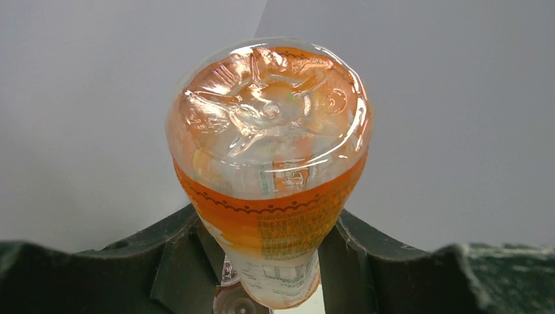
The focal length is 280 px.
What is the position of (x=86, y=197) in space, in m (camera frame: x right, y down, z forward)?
(-0.297, 0.056, 0.429)

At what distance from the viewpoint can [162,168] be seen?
0.56m

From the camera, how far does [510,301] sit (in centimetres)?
2.9

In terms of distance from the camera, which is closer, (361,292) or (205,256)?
(361,292)

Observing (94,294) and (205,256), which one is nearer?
(94,294)

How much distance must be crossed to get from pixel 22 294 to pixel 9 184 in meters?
0.43

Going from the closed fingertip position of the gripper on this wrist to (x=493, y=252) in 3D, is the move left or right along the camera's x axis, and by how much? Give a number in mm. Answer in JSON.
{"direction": "right", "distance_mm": 29}

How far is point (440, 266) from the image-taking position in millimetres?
35

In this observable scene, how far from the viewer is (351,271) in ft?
0.22

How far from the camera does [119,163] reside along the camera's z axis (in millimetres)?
457

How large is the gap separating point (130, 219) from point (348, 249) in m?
0.57

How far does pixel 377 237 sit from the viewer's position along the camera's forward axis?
82mm

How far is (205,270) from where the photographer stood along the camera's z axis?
0.332 feet

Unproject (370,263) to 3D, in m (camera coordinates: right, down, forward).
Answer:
(0.018, 0.021, 0.057)

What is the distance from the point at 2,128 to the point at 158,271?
392mm

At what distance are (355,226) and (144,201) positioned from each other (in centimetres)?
54.9

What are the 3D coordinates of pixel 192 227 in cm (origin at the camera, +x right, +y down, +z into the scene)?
(-2.8, 2.2, 9.0)

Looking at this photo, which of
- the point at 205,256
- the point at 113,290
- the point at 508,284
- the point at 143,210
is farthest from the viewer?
the point at 143,210

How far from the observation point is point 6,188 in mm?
341

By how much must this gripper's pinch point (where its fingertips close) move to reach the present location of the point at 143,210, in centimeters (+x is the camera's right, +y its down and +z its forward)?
(-26.9, 8.3, 41.1)

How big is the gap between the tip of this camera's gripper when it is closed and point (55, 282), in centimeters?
11.3

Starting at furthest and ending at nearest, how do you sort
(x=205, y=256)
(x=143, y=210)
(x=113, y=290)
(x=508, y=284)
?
1. (x=143, y=210)
2. (x=205, y=256)
3. (x=113, y=290)
4. (x=508, y=284)

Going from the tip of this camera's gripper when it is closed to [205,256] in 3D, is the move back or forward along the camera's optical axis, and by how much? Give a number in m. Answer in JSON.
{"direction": "back", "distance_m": 0.049}

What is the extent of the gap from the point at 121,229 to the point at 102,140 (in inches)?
7.82

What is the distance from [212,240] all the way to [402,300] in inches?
3.09

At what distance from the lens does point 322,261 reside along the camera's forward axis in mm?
110

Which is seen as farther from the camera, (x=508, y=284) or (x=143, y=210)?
(x=143, y=210)
